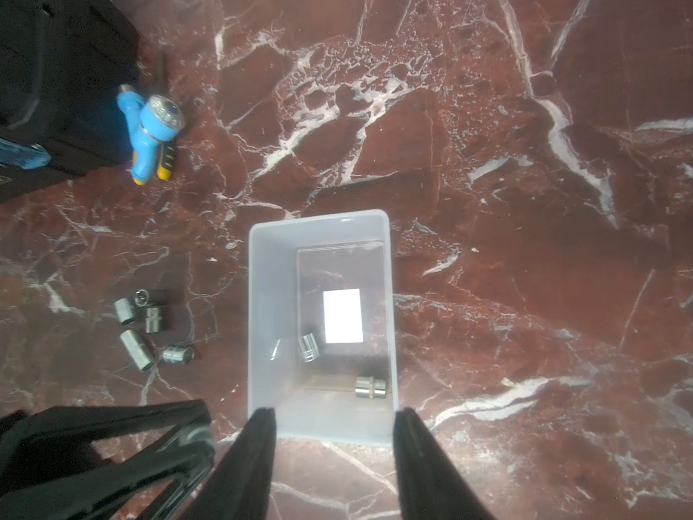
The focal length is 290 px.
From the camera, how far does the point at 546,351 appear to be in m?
0.24

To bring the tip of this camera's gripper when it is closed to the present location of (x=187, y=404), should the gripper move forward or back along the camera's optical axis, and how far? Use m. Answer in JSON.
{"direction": "forward", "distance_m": 0.070}

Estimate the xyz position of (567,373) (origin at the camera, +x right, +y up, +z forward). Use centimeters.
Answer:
(16.7, -8.0, 23.2)

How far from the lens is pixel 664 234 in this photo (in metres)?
0.23

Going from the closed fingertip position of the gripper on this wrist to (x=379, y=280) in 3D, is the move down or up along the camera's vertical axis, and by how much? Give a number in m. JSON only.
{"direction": "up", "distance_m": 0.032}

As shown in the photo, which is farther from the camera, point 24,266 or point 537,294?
point 24,266

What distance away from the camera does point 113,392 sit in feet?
1.10

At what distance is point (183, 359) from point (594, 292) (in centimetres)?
37.2

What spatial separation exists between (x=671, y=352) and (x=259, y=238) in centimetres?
30.9

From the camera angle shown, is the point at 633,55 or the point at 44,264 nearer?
the point at 633,55

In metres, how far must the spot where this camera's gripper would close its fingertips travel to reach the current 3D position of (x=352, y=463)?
0.20

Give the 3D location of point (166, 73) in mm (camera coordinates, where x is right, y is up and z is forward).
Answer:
(-233, 225, 363)

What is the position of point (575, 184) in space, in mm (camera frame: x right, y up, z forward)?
(183, 56, 243)

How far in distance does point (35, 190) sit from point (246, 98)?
0.35m

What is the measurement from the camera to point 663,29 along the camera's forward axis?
240mm

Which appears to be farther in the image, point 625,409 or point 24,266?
point 24,266

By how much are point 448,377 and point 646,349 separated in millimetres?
137

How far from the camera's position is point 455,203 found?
0.26 meters

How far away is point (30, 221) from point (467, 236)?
1.914ft

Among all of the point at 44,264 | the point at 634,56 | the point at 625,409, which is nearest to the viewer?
the point at 625,409

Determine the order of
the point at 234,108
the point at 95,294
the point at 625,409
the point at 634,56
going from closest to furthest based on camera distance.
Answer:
1. the point at 625,409
2. the point at 634,56
3. the point at 234,108
4. the point at 95,294

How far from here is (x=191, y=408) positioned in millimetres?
165

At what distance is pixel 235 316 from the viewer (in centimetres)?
30.5

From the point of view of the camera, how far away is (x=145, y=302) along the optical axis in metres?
0.31

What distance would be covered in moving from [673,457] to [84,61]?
23.84 inches

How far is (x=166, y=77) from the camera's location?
0.36 metres

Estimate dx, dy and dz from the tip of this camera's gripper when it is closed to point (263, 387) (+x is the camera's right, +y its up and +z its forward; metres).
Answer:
(-0.061, -0.044, 0.132)
